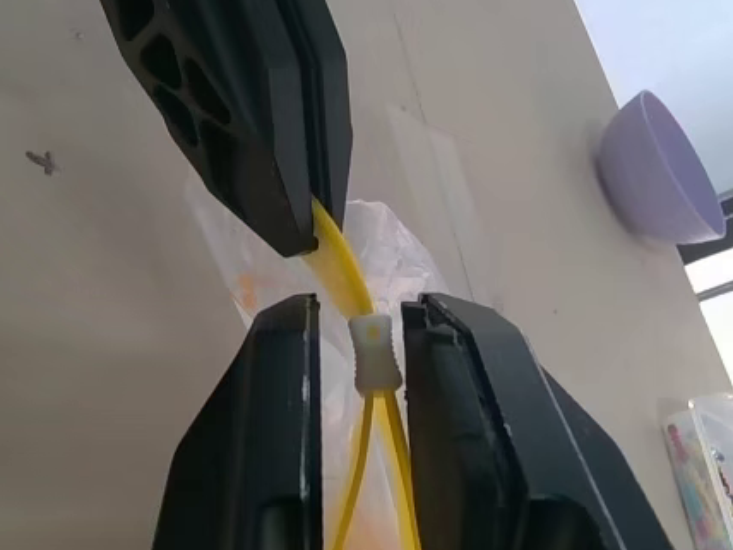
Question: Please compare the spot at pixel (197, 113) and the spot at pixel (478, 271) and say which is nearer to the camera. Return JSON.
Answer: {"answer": "spot at pixel (197, 113)"}

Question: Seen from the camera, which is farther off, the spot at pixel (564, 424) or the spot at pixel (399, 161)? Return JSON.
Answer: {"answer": "spot at pixel (399, 161)"}

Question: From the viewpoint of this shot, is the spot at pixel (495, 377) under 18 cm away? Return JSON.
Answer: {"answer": true}

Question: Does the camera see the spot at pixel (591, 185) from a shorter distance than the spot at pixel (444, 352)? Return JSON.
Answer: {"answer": false}

